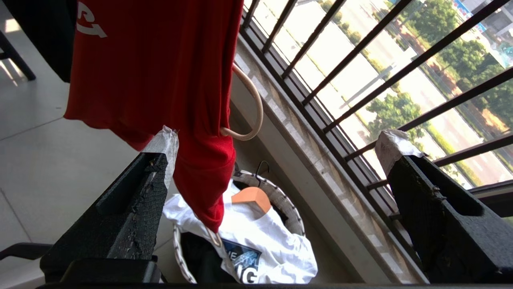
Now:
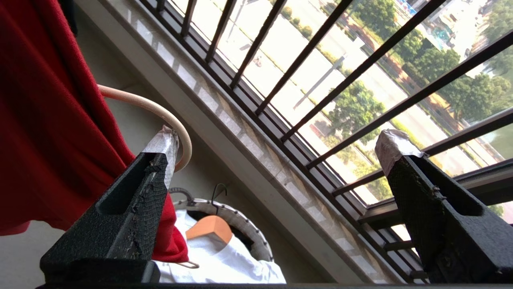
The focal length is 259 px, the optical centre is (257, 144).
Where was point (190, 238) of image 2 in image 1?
[233, 202]
